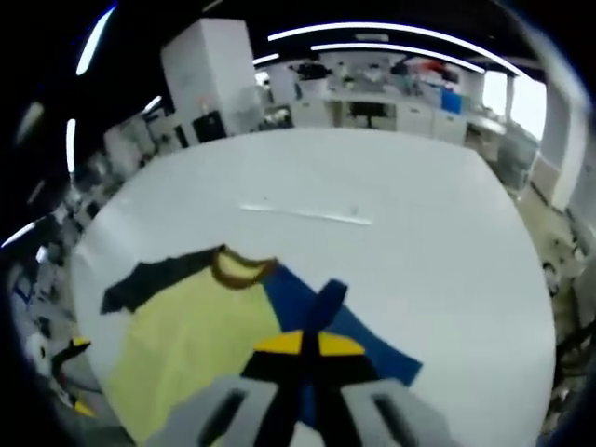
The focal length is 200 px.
<question>What's the depth of the spot at column 418, row 321 in this frame?
A) 21.2 cm B) 35.7 cm C) 101.3 cm D) 60.2 cm</question>
<answer>A</answer>
<question>Range to the spot at column 463, row 187?
A) 127.1 cm B) 38.5 cm C) 70.0 cm</question>
<answer>B</answer>
<question>Depth estimate for the spot at column 379, row 260, please.
A) 18.1 cm B) 28.8 cm C) 11.3 cm D) 46.0 cm</question>
<answer>B</answer>
<question>For the spot at column 356, row 264 and the spot at column 315, row 179, whose distance to the camera is larger?
A) the spot at column 315, row 179 B) the spot at column 356, row 264</question>
<answer>A</answer>
<question>Please identify which of the spot at column 213, row 124 and the spot at column 335, row 205 is nearest the camera.
A) the spot at column 335, row 205 B) the spot at column 213, row 124</question>
<answer>A</answer>
<question>What is the direct line distance between the spot at column 315, row 179 and the spot at column 213, row 124?
A) 237.6 cm B) 164.6 cm</question>
<answer>A</answer>
<question>Measure how far the spot at column 418, row 321 and the spot at column 463, row 187 are from each other.
A) 41.2 cm B) 77.0 cm</question>
<answer>A</answer>
<question>Between the spot at column 356, row 264 and the spot at column 335, row 205, what's the distance?
A) 61.0 cm B) 15.0 cm C) 7.5 cm D) 30.3 cm</question>
<answer>B</answer>
